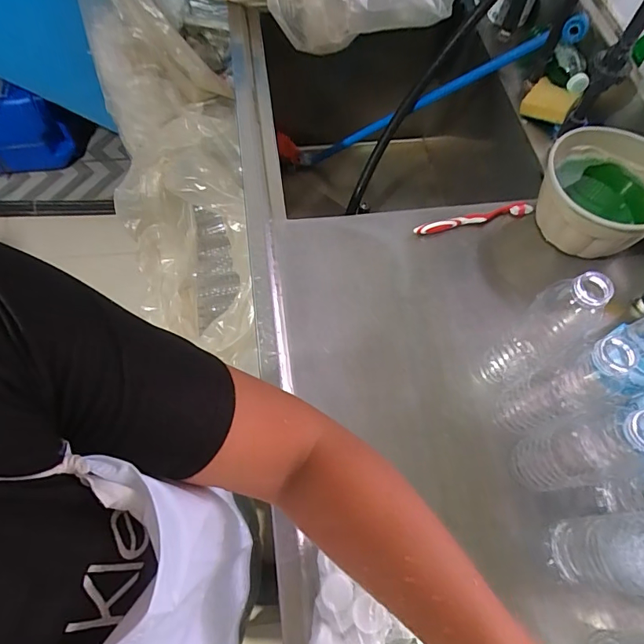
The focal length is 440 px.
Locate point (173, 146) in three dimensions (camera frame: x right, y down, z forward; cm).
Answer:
(-35.0, -41.4, 105.0)

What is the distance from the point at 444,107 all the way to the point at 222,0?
1.850 feet

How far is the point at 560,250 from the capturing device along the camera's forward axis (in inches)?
25.66

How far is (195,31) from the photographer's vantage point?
4.099 ft

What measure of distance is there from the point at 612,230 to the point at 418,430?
0.36 m

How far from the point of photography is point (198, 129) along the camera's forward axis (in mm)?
1113

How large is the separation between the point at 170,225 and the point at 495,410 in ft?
3.12

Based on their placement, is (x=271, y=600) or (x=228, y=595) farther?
(x=271, y=600)

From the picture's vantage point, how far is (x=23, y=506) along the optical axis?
0.591ft

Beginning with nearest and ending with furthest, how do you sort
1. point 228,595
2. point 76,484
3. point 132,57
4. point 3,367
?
point 3,367 < point 76,484 < point 228,595 < point 132,57

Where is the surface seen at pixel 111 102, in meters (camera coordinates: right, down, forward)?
(-0.573, -0.598, 1.213)

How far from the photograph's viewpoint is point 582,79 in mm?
724

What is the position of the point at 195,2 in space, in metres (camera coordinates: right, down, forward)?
(-0.317, -0.799, 1.113)

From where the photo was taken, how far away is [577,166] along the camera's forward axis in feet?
2.13

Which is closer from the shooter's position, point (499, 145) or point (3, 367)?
point (3, 367)

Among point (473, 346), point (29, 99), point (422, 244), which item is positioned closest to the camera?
point (473, 346)

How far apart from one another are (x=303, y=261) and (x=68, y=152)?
1.72 metres

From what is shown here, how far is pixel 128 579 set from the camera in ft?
0.75

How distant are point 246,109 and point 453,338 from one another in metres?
0.53

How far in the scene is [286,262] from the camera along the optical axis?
0.65 m

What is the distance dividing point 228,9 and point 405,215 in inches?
30.23

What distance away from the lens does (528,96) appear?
2.550 ft
